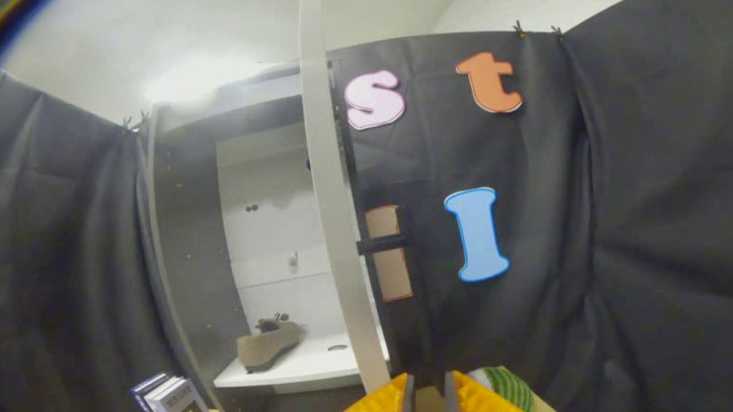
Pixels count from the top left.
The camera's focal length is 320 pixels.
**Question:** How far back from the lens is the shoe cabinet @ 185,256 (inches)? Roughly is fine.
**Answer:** 22

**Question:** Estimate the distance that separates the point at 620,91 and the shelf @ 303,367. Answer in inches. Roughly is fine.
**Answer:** 46

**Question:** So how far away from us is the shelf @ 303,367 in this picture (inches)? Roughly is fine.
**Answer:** 19

